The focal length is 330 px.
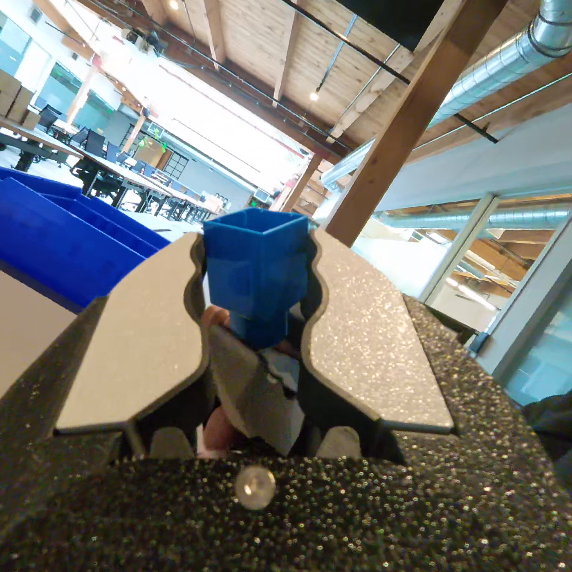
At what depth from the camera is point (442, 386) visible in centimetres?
7.5

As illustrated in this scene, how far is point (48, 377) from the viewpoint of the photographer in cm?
6.7

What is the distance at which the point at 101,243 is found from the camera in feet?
1.28

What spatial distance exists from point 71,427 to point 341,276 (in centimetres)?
7.8

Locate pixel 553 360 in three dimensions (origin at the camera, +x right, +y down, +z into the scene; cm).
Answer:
(146.8, 40.0, 201.3)

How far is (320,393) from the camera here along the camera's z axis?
7.3 cm

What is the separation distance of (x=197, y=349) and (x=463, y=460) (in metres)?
0.06

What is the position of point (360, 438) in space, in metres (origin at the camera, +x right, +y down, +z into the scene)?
(0.014, 0.030, 0.069)

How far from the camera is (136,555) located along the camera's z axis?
0.144 ft

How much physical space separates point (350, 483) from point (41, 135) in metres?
3.27

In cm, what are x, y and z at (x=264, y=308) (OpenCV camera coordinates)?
(-0.9, 0.8, 12.9)

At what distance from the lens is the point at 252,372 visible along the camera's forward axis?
13.1 centimetres

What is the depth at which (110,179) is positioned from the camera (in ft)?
13.77

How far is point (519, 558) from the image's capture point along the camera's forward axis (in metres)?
0.05

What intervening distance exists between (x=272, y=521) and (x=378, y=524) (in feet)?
0.05

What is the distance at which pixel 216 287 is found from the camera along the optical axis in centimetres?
13.2
